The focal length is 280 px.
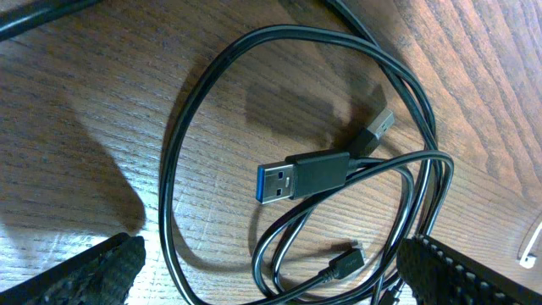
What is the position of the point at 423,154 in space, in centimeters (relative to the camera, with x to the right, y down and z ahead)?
(7.4, 0.1, 13.4)

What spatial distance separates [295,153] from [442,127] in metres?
0.10

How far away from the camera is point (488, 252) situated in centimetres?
28.1

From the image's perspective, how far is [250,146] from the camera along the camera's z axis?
10.8cm

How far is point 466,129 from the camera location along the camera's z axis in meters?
0.17

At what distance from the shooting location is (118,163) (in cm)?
8.9

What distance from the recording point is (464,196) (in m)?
0.21

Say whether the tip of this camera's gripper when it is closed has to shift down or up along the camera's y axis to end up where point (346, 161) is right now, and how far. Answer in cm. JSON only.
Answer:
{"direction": "up", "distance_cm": 3.0}

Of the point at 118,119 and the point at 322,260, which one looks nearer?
the point at 118,119

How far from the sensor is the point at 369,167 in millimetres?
119

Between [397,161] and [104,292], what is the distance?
11.8 cm

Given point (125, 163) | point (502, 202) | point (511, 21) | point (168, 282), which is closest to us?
point (125, 163)

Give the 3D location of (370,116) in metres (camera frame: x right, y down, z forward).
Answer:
(0.046, -0.017, 0.130)

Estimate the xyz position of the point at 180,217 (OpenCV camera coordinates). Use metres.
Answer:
(-0.036, 0.025, 0.107)

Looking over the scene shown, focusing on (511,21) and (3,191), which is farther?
(511,21)

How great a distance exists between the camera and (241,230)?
12.3 centimetres

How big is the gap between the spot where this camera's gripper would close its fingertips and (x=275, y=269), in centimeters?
4.9

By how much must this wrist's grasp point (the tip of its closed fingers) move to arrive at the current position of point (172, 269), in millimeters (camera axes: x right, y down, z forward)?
(-37, 11, 9)

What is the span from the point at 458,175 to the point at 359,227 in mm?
87

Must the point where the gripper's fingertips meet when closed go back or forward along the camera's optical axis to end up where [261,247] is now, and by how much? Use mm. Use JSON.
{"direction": "forward", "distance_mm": 21}

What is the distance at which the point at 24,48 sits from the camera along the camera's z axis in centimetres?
6.9

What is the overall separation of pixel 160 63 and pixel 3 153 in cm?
4.9

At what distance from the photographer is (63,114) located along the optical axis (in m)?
0.08

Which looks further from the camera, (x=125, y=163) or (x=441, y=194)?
(x=441, y=194)

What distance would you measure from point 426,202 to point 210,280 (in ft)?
0.48

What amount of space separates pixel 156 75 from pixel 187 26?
1.8cm

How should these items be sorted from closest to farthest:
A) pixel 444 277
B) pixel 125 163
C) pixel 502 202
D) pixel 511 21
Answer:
pixel 444 277, pixel 125 163, pixel 511 21, pixel 502 202
